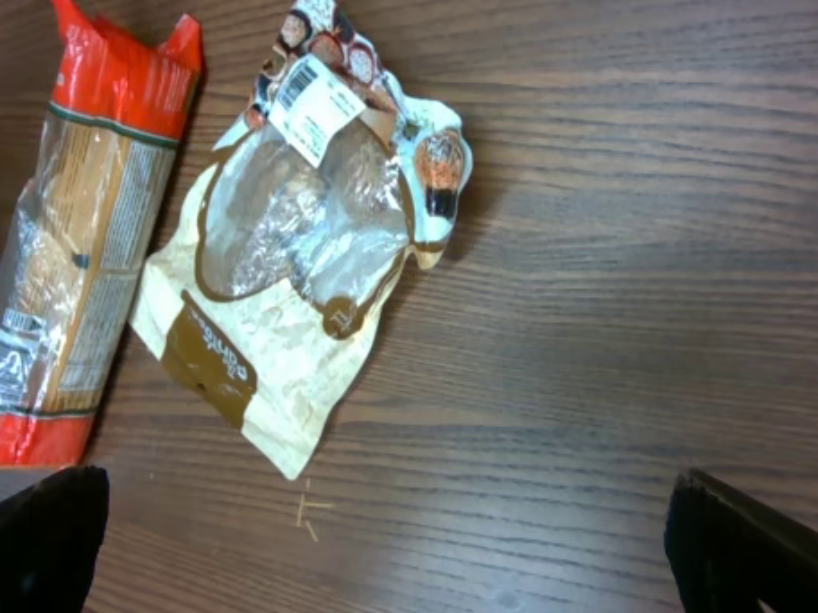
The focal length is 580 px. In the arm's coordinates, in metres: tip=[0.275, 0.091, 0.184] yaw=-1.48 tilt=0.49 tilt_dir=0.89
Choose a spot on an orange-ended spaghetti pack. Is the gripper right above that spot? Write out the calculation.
Orange-ended spaghetti pack: pixel (18, 425)
Spot straight below the gripper: (533, 325)
Gap right in the picture ≈ -0.293 m
Gap up in the picture ≈ -0.072 m
Picture right, in the arm's axes = (cos(yaw), sin(yaw)) = (cos(-1.48), sin(-1.48)) = (0.091, -0.996)
Picture up, in the arm's axes = (-sin(yaw), cos(yaw)) = (0.996, 0.091)
Move = gap right × picture right + gap up × picture up = -0.293 × (0.091, -0.996) + (-0.072) × (0.996, 0.091) = (-0.098, 0.285) m
Goal = tip + move = (0.275, 0.091) + (-0.098, 0.285) = (0.177, 0.376) m
Distance to move = √((-0.098)² + 0.285²) = 0.301 m
Lined up (within 0.02 m)? 0.301 ≥ 0.02, so no
